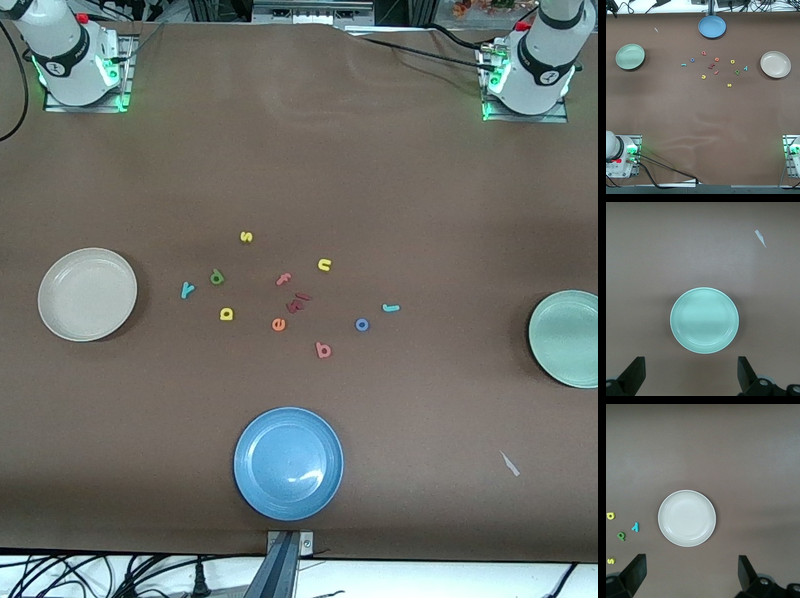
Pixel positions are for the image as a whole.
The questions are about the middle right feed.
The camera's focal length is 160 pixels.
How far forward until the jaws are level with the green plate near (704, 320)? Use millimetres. 311 millimetres
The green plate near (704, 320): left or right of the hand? Right
